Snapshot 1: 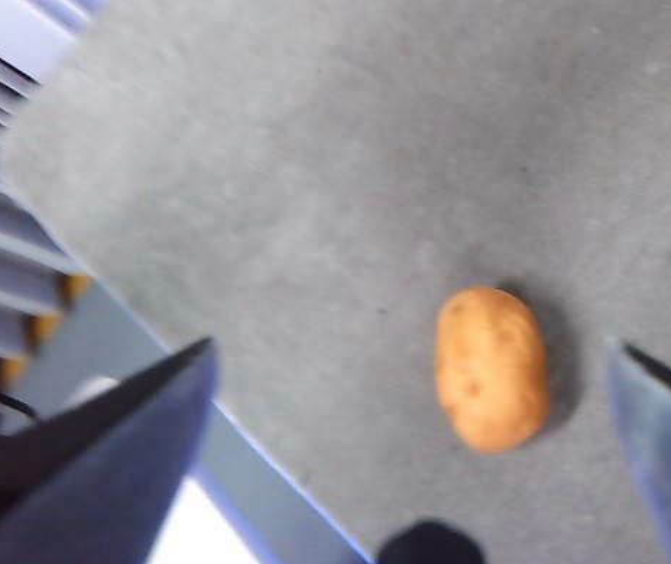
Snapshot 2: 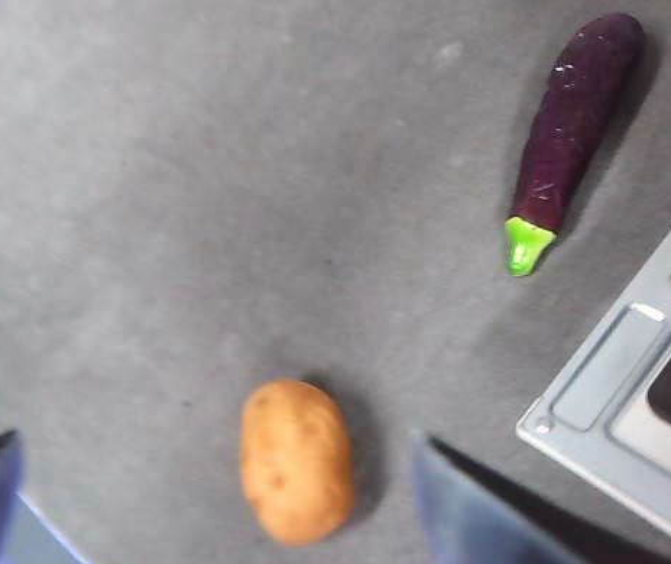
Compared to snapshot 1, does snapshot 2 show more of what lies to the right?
Yes.
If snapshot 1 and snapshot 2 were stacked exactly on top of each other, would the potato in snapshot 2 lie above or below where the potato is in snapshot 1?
Below.
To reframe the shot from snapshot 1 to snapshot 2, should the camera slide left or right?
Right.
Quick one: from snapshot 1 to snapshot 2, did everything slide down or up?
Down.
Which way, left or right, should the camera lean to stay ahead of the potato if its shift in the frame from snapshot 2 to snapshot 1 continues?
Right.
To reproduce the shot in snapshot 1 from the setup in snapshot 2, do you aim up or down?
Down.
